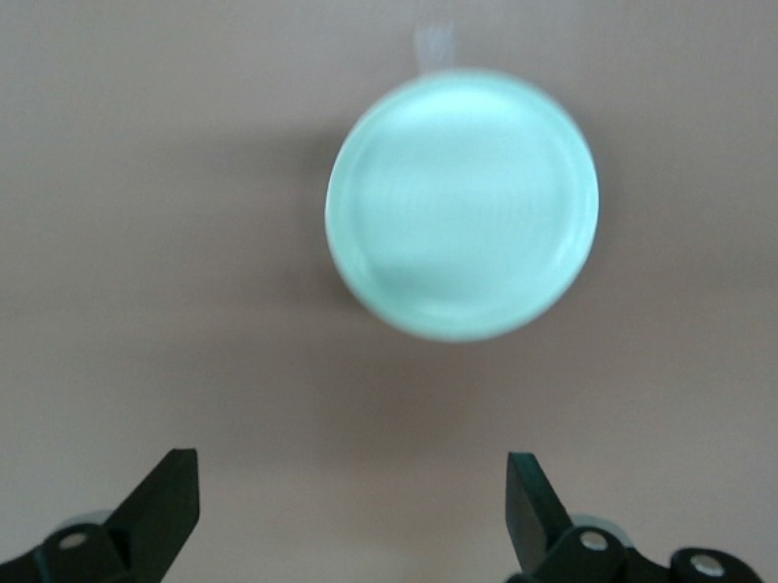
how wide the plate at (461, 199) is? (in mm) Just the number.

188

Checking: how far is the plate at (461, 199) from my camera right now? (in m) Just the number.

0.365

